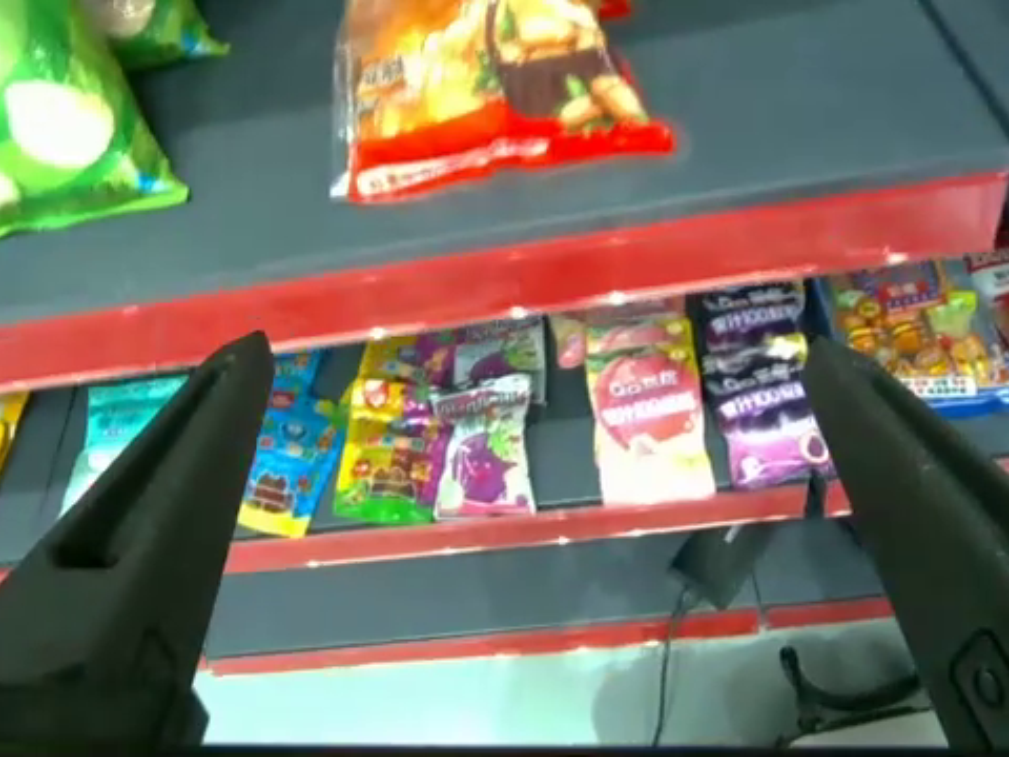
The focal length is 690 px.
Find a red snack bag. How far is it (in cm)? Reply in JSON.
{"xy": [484, 87], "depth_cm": 34.4}
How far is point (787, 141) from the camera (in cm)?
35.0
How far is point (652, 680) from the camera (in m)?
1.026
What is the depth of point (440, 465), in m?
0.728
